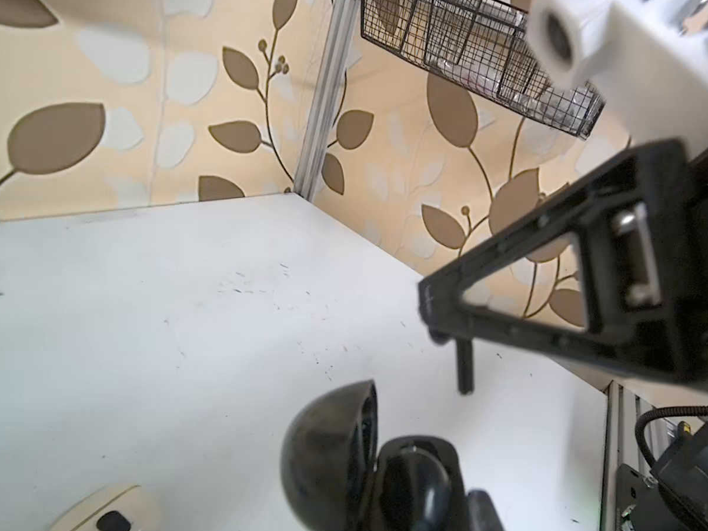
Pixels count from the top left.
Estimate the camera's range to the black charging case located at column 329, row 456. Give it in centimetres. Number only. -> 8.2
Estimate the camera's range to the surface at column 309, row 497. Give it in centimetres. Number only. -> 8.3
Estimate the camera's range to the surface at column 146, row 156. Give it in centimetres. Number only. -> 64.1
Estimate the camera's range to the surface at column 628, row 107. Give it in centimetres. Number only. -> 13.5
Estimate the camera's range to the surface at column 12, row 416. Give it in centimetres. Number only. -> 32.8
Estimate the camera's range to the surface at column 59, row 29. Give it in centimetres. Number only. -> 50.6
